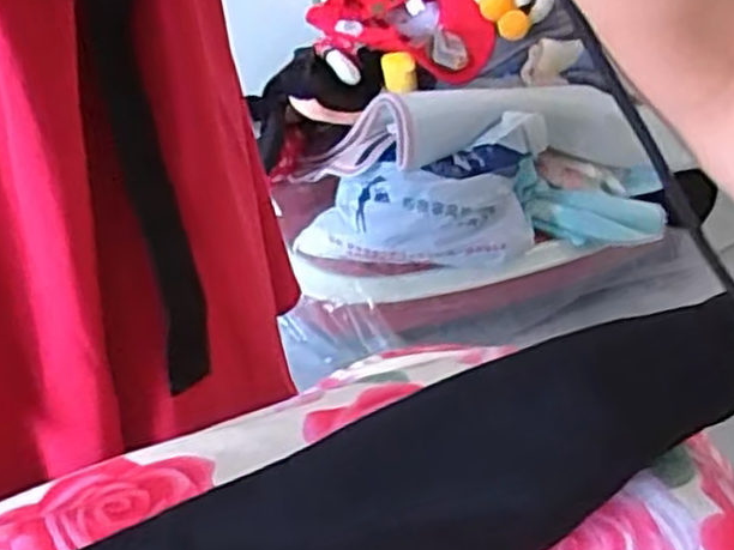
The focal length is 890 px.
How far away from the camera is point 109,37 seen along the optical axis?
445 mm

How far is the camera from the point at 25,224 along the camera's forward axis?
47.5 centimetres

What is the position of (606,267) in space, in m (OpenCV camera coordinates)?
(0.366, -0.011, 1.362)

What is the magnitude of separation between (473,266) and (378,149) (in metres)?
0.205

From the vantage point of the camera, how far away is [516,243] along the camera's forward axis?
123.0 cm

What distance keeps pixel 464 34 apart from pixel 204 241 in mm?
842

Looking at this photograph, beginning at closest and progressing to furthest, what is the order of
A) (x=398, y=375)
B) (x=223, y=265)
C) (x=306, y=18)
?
1. (x=398, y=375)
2. (x=223, y=265)
3. (x=306, y=18)

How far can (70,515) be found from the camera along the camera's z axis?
1.384 feet

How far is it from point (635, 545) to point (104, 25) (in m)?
0.355

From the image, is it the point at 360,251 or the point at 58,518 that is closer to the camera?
the point at 58,518

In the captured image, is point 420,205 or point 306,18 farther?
point 306,18

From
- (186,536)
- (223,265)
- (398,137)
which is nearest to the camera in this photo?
(186,536)

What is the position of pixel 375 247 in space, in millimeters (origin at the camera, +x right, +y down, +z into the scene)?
(12, -37, 1194)

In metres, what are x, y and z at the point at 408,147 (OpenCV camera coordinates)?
(0.052, -0.161, 1.117)

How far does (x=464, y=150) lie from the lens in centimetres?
116.3

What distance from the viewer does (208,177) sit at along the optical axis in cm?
52.3

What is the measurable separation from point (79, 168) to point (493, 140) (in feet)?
2.567

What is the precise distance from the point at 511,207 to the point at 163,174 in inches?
31.17

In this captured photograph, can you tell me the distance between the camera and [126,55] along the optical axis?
45.6cm

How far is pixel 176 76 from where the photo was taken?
1.583ft

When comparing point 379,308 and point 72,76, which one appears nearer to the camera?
point 72,76

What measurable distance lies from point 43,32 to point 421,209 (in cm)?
78.3

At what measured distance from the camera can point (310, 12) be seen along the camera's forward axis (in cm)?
129.2
